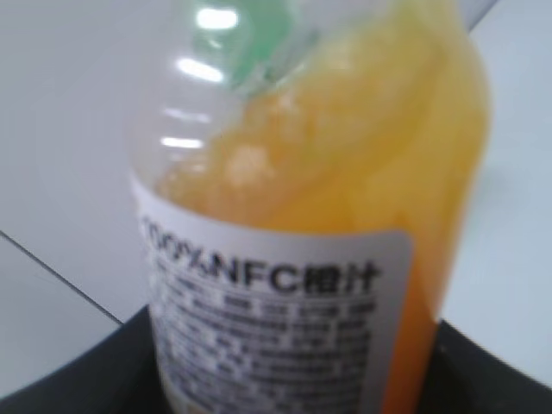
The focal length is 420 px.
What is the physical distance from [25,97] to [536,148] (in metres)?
0.35

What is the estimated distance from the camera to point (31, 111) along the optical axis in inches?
12.37

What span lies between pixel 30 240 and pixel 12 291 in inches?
1.67

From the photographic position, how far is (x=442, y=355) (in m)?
0.08

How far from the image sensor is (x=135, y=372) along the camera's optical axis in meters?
0.07

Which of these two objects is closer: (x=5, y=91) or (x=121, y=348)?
(x=121, y=348)

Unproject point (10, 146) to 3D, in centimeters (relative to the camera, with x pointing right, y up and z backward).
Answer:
(-19.9, 3.6, -31.8)

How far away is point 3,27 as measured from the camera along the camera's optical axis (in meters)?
0.30

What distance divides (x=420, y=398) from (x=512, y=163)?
24.0cm

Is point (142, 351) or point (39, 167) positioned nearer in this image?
point (142, 351)

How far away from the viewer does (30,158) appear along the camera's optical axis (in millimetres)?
323

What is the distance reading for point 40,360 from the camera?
1.166ft

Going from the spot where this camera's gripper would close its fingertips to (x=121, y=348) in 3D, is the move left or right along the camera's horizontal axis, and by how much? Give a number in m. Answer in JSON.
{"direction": "left", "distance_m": 0.032}

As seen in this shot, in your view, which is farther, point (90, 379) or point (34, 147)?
point (34, 147)

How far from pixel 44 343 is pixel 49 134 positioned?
0.17 m

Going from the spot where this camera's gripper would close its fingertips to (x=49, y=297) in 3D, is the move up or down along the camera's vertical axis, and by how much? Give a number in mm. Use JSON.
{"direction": "down", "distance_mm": 50}

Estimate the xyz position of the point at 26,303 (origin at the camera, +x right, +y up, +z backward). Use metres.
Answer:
(-0.201, -0.086, -0.340)

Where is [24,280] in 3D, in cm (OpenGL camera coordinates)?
(-20.1, -6.8, -33.8)

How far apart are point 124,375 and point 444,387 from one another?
5.3cm

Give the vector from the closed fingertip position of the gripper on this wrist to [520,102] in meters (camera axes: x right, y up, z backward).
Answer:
(0.168, 0.098, -0.180)

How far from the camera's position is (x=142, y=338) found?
0.277ft

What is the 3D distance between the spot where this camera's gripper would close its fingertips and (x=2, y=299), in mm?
310

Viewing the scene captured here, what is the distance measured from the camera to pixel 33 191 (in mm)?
329

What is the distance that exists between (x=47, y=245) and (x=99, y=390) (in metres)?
0.32

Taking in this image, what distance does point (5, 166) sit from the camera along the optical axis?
0.32 metres
